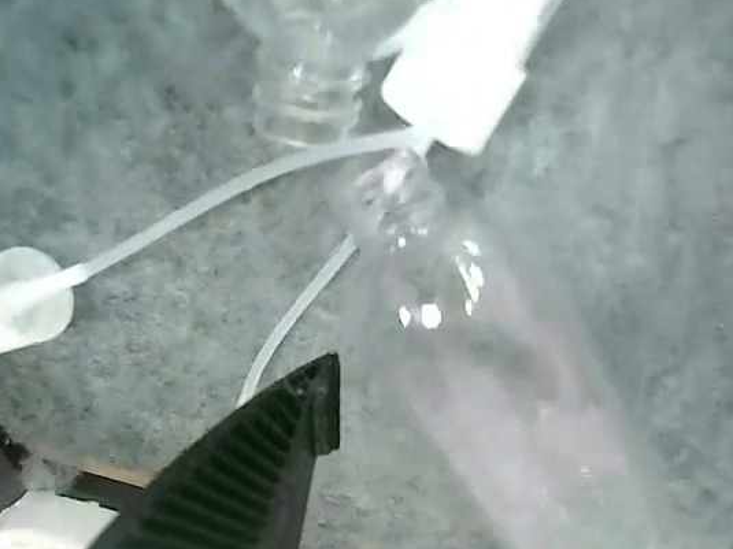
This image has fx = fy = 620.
depth to point (641, 233): 14.5 cm
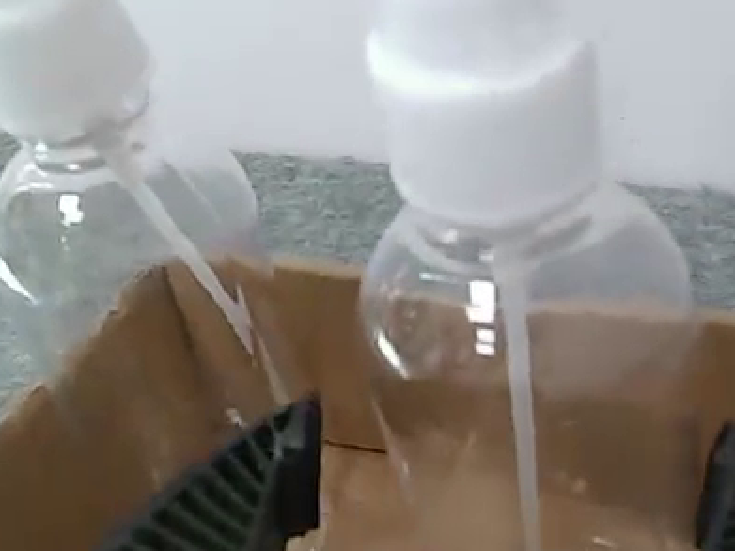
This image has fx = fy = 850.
depth to point (354, 123): 32.0 cm
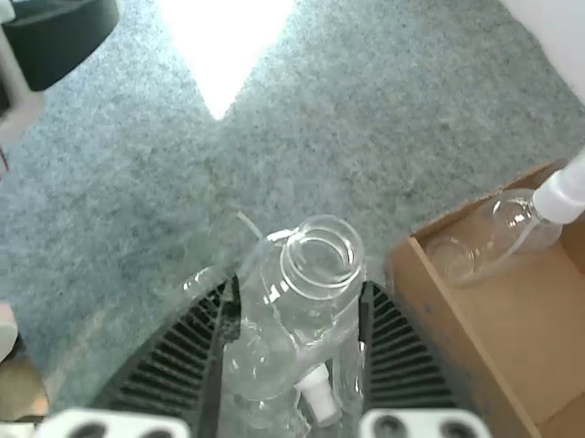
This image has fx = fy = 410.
depth to point (20, 327): 24.8 cm
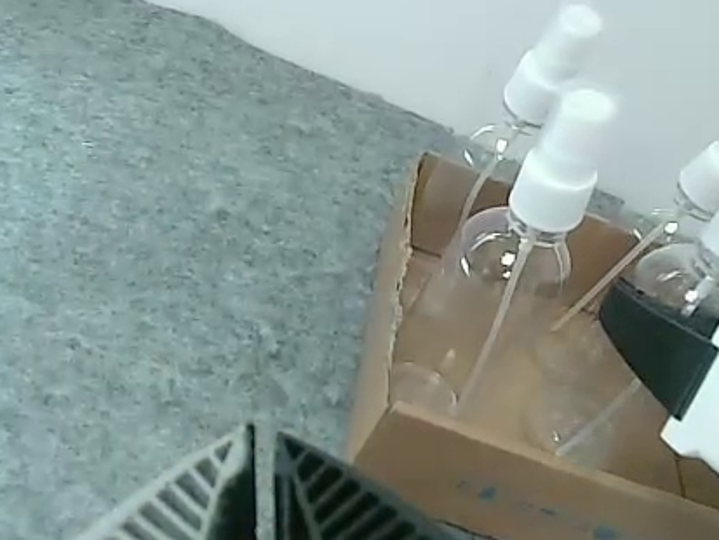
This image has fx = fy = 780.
depth to point (150, 511): 10.4 cm
